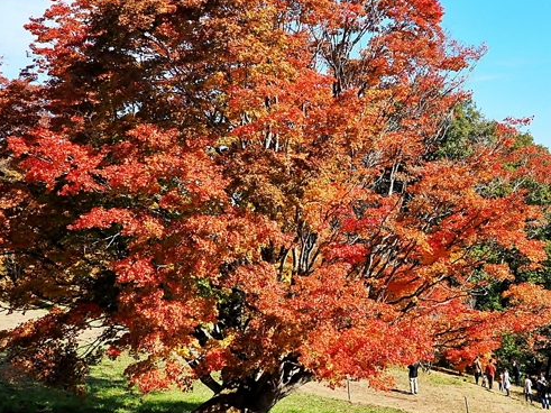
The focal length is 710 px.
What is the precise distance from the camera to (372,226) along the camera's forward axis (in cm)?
1622

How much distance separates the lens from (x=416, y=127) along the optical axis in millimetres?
18782

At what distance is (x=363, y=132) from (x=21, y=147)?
6.44m

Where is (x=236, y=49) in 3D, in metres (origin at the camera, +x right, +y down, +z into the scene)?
(-0.72, -2.92, 13.19)

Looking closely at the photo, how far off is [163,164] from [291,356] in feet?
18.1

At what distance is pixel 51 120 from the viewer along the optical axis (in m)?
15.5

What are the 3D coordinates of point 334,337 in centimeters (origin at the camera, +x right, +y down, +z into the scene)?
(116, 250, 1362)

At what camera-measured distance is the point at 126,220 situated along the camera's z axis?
42.7 feet

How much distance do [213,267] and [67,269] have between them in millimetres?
3781

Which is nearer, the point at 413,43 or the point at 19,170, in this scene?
the point at 19,170

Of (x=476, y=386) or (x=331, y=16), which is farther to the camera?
(x=476, y=386)

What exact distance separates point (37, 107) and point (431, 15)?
9552mm

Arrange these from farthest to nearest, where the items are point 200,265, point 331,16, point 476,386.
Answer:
point 476,386, point 331,16, point 200,265

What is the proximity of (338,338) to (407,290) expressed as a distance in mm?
4834

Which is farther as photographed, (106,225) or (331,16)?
(331,16)

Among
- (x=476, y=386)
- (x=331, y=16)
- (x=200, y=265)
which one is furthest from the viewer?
(x=476, y=386)

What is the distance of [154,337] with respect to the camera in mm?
12858

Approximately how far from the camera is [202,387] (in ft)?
81.3

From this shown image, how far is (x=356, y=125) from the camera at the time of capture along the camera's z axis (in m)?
13.8

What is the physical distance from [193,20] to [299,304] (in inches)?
230

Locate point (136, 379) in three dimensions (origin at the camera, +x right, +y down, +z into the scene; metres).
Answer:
(-2.49, 3.13, 13.34)

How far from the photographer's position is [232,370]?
14831mm

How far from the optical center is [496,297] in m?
42.8
